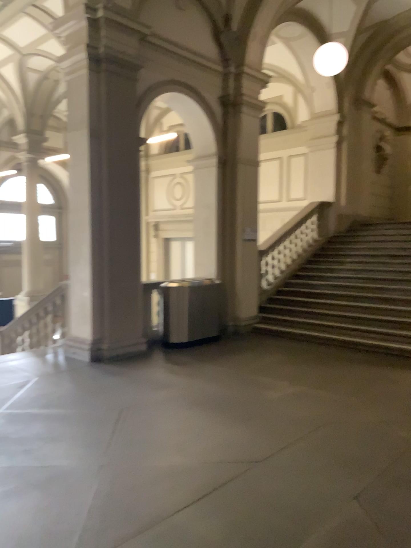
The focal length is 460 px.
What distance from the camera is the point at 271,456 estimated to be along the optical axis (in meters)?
3.43

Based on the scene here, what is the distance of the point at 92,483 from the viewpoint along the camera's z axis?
3023 millimetres

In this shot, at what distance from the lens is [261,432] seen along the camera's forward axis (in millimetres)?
3850

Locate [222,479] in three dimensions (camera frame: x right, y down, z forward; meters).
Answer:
(0.12, 1.42, 3.09)

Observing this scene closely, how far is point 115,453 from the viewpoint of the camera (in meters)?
3.44

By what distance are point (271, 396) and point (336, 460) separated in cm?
141

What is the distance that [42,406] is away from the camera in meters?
4.41

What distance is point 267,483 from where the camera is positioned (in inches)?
120

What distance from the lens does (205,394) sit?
4805 mm

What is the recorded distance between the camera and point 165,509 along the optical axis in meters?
2.74

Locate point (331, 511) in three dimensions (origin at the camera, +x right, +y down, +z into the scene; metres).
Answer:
(0.75, 1.45, 2.73)

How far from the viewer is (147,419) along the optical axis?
162 inches

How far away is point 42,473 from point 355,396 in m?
3.09

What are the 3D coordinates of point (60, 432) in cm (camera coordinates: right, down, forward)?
(-121, 137, 383)
